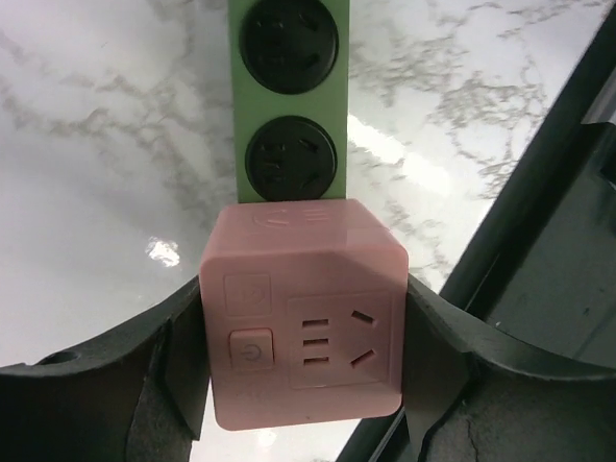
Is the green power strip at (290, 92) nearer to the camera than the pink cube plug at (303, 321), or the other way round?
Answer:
Should be the pink cube plug.
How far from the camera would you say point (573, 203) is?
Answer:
Around 23.6 centimeters.
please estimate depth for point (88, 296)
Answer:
Looks like 19.7 centimeters.
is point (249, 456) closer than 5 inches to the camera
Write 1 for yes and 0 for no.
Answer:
0
